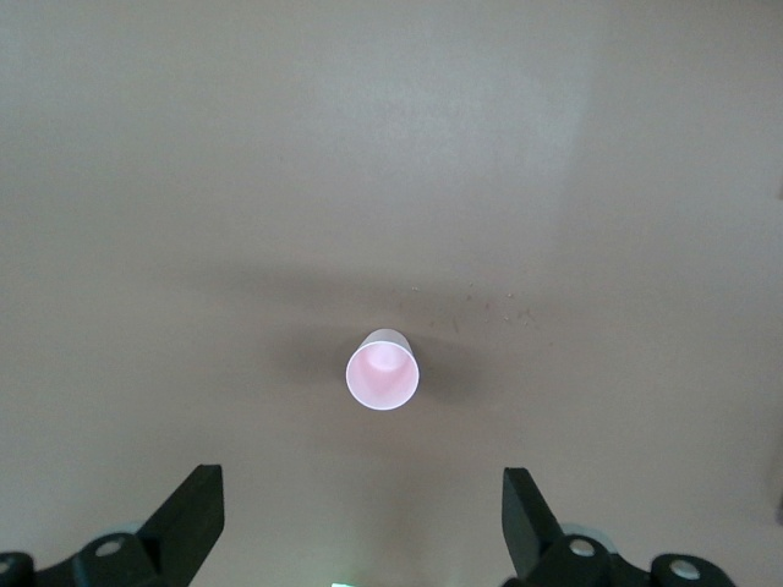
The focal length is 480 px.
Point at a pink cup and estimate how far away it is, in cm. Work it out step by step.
Pixel: (382, 373)
Opposite edges: (360, 403), (408, 342)
Span in the image = sqrt((408 - 360)**2 + (403 - 342)**2) = 78 px
Real span ~ 8.3 cm
Distance from the camera = focal length * real span / span in the image = 480 * 8.3 / 78 = 51.1 cm
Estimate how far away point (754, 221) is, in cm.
53.0
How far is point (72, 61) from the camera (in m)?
0.51
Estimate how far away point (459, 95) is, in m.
0.51
